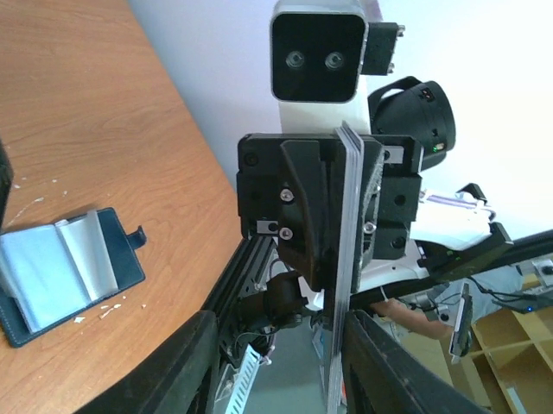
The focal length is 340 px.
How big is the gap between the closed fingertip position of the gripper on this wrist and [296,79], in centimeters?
11.9

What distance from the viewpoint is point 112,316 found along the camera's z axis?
1.309ft

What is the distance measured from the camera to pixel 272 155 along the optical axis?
0.179 m

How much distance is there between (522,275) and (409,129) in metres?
0.770

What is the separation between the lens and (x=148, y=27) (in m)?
0.782

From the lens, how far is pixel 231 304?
2.012 ft

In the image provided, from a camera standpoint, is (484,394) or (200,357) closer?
(200,357)

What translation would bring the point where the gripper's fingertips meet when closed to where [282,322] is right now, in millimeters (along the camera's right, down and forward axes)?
(14, 159, 478)

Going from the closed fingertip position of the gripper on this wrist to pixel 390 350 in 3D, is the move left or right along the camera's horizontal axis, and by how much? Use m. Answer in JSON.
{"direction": "right", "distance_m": 0.023}

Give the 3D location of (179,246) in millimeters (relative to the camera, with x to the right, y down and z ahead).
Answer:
(-157, 64, 562)

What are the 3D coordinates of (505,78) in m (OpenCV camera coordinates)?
(0.459, -0.257, 0.663)

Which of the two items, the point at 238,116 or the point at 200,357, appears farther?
the point at 238,116

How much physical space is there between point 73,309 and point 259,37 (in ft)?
2.147

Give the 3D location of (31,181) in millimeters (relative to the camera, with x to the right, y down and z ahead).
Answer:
(-270, -30, 373)

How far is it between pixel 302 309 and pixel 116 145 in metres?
0.392

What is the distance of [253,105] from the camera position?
805mm

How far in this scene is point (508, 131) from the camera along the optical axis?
2.293 feet

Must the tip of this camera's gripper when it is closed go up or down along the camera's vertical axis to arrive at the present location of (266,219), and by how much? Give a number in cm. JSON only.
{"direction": "up", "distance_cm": 2.8}

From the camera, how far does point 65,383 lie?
1.062 feet

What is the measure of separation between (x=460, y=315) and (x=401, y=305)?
15.0 cm

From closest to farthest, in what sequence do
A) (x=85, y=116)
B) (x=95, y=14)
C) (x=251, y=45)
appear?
(x=85, y=116) → (x=95, y=14) → (x=251, y=45)

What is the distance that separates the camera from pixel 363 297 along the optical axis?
88.0 centimetres

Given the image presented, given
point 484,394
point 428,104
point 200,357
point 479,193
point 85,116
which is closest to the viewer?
point 200,357

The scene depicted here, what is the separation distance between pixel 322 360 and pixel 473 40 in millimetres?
812

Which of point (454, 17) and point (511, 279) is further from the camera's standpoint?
point (511, 279)

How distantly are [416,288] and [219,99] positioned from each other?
0.670 metres

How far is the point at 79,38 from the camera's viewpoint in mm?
532
